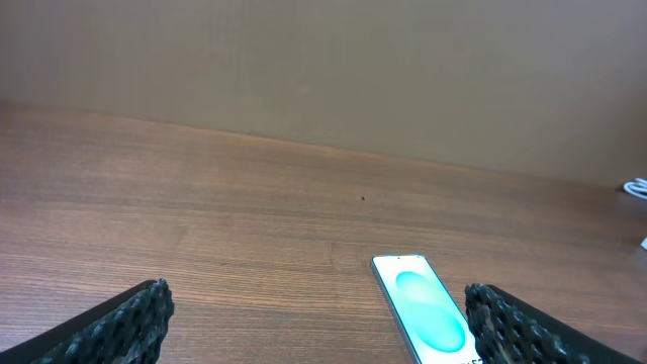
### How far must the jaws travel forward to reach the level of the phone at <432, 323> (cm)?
14.4

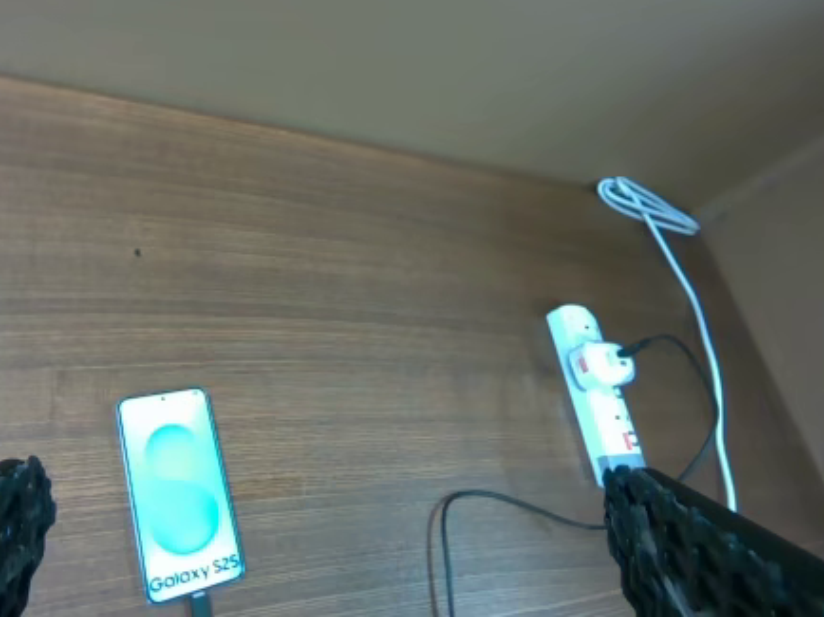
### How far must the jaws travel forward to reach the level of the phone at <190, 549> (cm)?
23.2

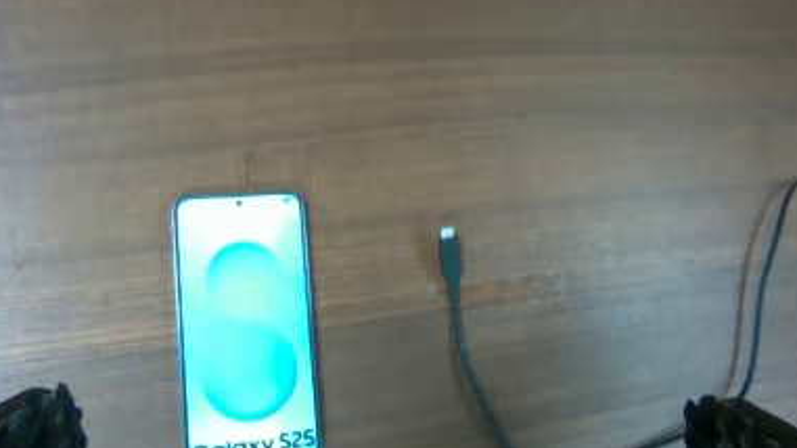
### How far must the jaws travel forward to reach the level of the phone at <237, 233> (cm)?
24.5

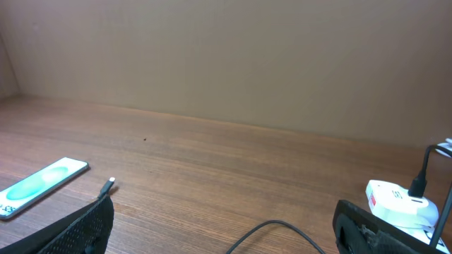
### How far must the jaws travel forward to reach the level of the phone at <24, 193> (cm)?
21.0

